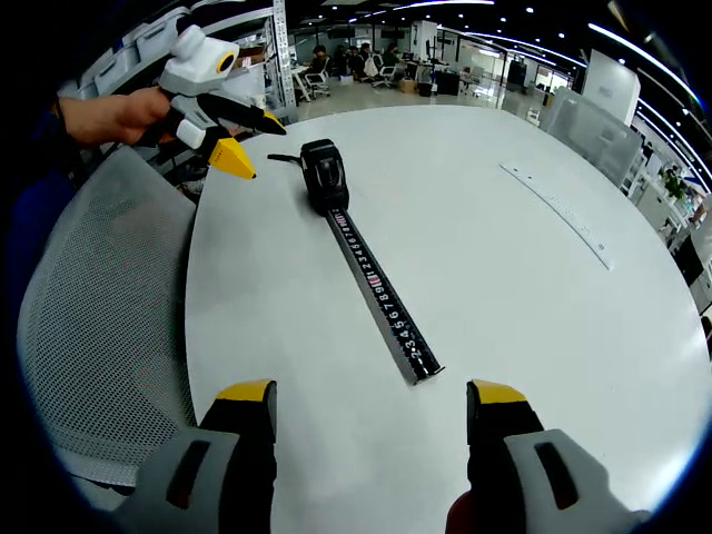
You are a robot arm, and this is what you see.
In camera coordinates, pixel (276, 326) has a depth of 21 cm.
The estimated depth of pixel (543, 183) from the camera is 36 cm.
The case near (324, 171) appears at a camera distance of 26 cm.
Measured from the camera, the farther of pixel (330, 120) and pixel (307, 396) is pixel (330, 120).
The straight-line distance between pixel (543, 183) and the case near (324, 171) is 43 cm.
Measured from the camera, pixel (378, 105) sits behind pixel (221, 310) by 273 cm.
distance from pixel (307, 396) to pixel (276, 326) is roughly 7 cm
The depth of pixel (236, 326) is 21 cm.
